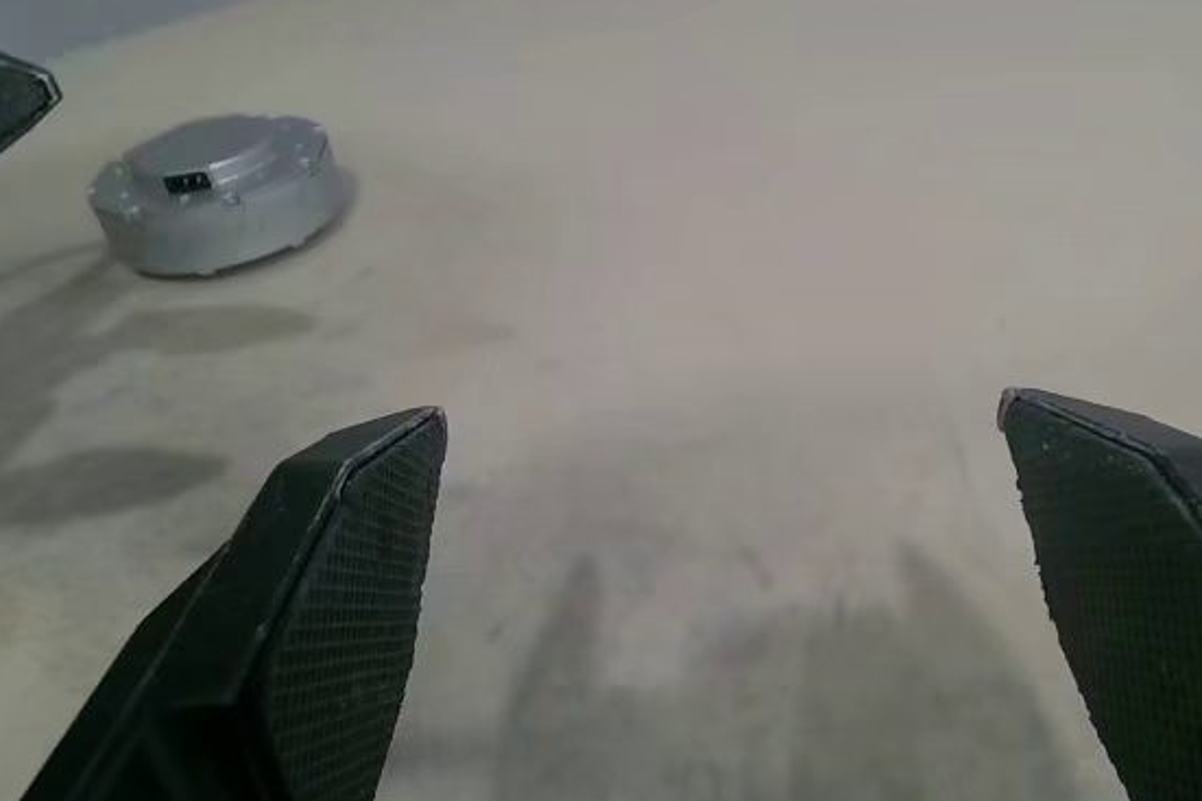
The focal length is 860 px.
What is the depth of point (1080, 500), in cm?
8.5
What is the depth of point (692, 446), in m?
0.220
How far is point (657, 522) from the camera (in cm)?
20.2
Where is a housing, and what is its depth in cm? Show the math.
Pixel: (219, 208)
Edges: (102, 231), (332, 154)
Span in the image = sqrt((332 - 102)**2 + (231 - 154)**2) = 243 px
True span ~ 9.0 cm
Distance = focal length * true span / span in the image = 860 * 9.0 / 243 = 31.9 cm
